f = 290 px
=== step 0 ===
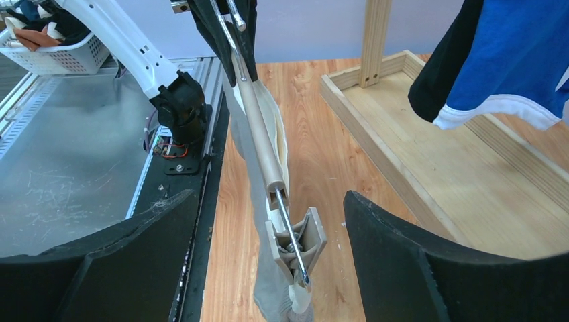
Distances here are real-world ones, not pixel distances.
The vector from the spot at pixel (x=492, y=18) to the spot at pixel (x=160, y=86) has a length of 46.4cm.
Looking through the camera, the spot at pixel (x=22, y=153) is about 64.2cm away.
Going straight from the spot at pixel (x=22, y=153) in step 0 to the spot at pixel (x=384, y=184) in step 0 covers 78.1cm.
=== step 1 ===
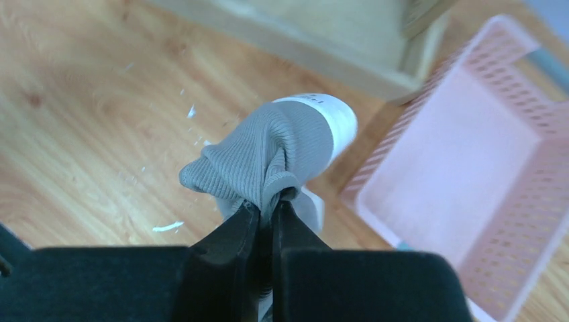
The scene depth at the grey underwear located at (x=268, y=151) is 13.4cm.
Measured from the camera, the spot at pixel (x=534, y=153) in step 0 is 48.3cm away.
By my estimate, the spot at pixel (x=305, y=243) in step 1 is 8.0cm from the camera.
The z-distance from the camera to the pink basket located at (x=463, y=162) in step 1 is 39.6cm.
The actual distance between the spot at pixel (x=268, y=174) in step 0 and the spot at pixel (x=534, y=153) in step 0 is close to 54.3cm.
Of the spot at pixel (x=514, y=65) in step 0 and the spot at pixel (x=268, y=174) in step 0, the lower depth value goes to the spot at pixel (x=268, y=174) in step 0.
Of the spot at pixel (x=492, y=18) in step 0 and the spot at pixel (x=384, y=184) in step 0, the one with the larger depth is the spot at pixel (x=384, y=184) in step 0.
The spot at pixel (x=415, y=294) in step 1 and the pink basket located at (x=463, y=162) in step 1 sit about 43.7cm from each other.
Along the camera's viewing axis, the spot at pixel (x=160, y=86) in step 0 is 49.5cm out.
